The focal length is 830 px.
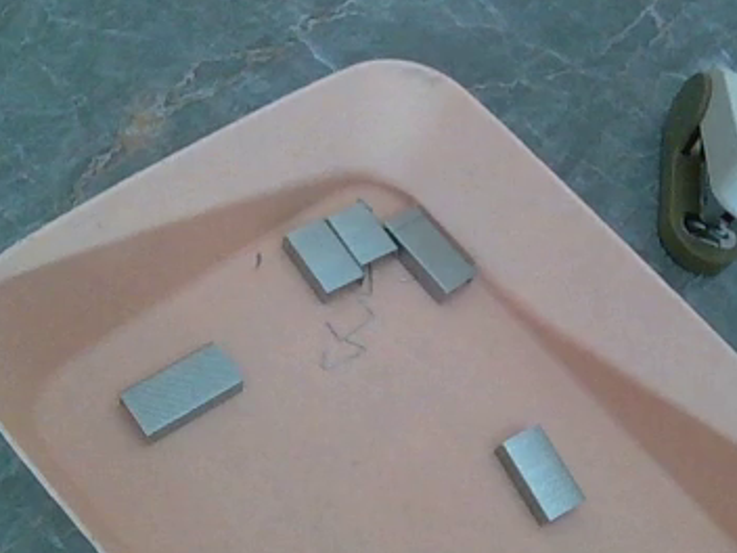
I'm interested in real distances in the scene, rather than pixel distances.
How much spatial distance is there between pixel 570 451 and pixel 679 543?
0.121ft

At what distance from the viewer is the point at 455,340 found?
0.220 metres

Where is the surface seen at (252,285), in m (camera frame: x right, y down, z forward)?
(-0.030, 0.003, 0.215)

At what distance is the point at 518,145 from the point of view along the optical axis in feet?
0.659

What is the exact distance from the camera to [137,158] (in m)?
0.230

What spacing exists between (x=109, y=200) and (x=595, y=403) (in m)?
0.133

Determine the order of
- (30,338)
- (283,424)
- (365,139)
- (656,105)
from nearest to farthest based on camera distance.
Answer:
(30,338)
(283,424)
(365,139)
(656,105)

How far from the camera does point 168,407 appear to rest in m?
0.190

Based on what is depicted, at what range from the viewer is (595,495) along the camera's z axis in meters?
0.206

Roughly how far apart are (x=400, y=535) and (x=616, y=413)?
0.226 ft

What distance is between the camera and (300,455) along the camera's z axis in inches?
7.69

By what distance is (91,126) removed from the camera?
0.232 metres

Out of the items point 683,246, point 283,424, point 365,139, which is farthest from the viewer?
point 683,246

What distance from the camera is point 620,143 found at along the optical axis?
27.6 centimetres

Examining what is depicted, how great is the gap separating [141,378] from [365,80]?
8.9 centimetres

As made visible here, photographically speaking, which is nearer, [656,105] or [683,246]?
[683,246]

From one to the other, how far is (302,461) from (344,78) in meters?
0.092

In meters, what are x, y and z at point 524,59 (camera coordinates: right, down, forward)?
(0.053, -0.074, 0.285)

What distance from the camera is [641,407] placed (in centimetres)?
21.0

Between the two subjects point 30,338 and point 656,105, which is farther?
point 656,105

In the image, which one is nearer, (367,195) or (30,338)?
(30,338)

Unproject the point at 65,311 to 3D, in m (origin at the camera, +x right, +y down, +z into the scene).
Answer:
(-0.065, 0.008, 0.182)

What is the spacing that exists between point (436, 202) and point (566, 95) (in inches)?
3.19
